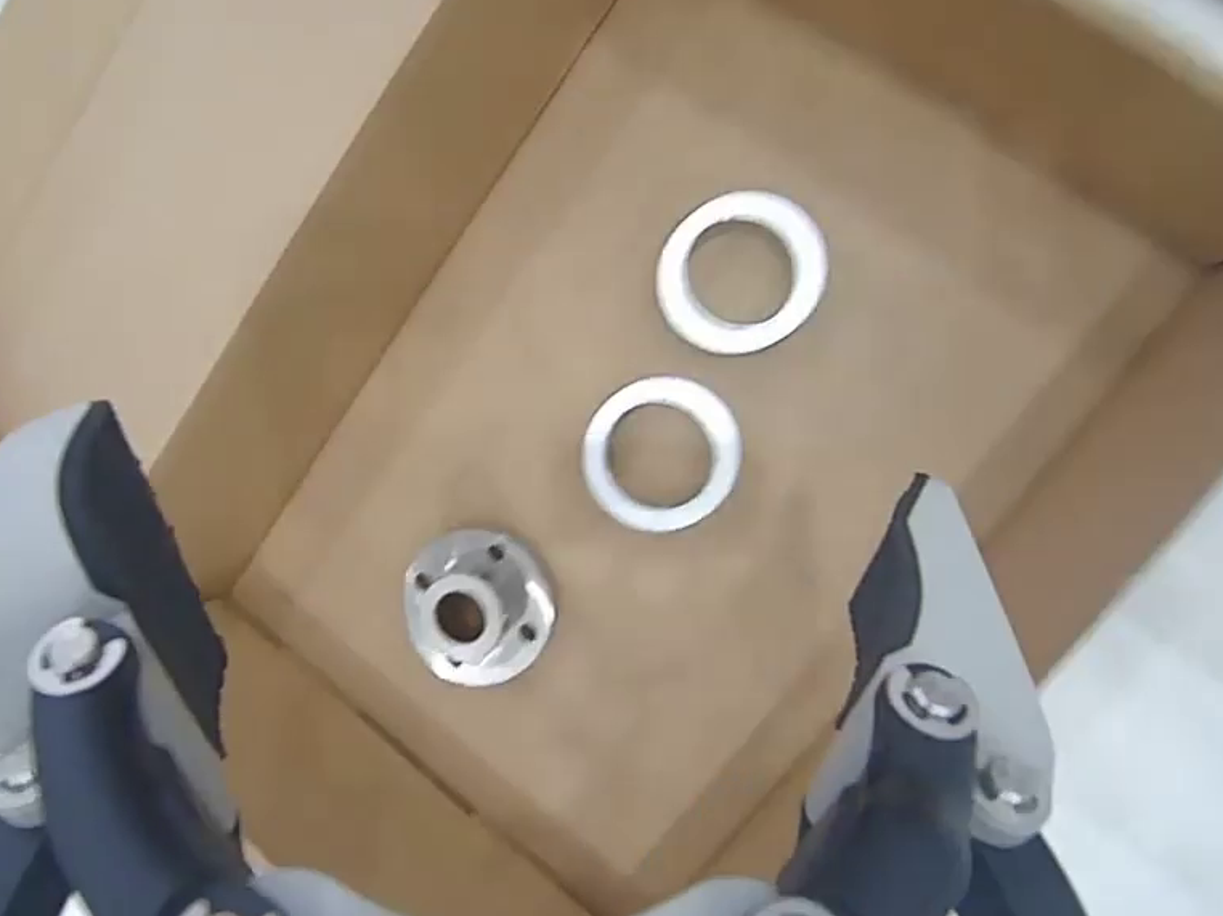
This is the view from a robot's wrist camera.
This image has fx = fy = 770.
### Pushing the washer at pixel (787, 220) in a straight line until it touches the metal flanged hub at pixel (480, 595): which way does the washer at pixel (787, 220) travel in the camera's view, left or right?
Left

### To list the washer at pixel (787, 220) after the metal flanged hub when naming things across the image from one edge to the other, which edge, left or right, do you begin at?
Left

